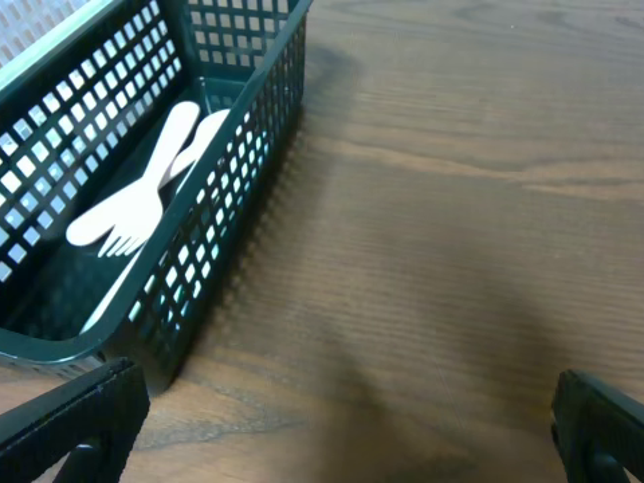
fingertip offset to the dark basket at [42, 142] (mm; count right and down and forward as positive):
(-171, -20, 169)
